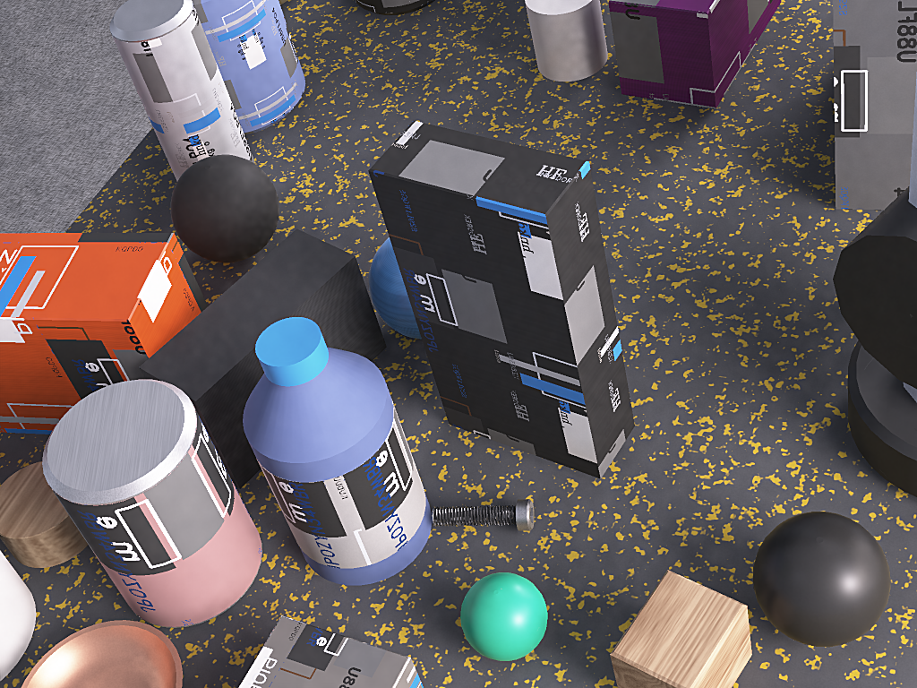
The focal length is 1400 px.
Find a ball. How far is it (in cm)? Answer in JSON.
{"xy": [503, 616], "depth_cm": 62.3}
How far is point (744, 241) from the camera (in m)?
0.81
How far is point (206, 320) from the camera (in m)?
0.74
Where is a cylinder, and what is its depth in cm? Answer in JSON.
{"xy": [36, 520], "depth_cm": 73.1}
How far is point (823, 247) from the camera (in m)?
0.79
